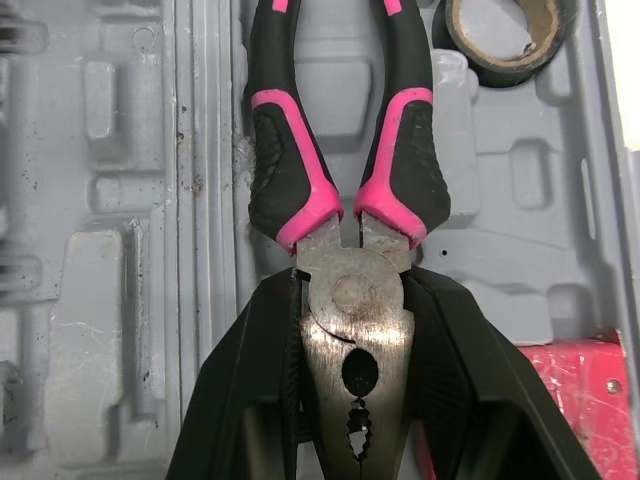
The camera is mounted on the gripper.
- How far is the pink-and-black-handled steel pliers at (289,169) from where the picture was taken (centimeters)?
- 9.2 centimeters.
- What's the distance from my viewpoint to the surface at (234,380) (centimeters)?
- 6.0 centimeters.
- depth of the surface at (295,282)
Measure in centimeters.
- 8.4 centimeters.
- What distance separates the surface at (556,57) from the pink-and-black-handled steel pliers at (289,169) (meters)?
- 0.101 meters.
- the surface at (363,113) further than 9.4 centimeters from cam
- Yep.
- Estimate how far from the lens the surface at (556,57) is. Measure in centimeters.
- 12.5 centimeters.
